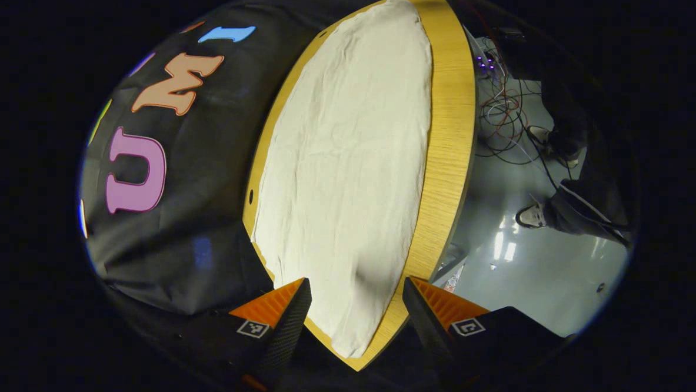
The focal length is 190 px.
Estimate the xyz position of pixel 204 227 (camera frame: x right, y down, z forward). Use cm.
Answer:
(-53.2, 12.2, 53.8)

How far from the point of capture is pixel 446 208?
0.362ft

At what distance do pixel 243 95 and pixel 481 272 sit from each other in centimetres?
125.0

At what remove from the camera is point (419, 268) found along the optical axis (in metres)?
0.12

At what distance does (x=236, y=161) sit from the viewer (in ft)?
1.96

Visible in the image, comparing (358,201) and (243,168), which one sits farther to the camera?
(243,168)

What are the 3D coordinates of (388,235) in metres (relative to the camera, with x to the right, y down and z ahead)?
(0.031, 0.035, 0.139)

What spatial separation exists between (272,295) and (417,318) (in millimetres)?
99

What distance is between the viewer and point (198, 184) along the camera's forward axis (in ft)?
1.64

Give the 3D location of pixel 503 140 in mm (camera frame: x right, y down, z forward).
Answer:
(684, -295, 591)

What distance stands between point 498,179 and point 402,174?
0.77 metres

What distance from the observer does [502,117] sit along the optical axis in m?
0.58

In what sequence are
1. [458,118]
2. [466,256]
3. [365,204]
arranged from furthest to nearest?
[466,256], [365,204], [458,118]

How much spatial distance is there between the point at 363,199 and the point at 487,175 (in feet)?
2.53

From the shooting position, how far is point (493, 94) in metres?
0.59

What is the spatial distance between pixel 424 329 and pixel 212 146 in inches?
28.53

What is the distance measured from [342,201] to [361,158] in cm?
5.0

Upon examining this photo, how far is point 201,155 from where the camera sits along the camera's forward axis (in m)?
0.48

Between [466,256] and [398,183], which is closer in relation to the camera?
[398,183]

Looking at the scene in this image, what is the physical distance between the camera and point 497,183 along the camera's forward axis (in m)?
0.61

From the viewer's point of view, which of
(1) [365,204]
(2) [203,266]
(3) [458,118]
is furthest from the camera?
(2) [203,266]

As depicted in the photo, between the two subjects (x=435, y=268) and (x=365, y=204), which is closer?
(x=435, y=268)

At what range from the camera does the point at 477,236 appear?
654 millimetres
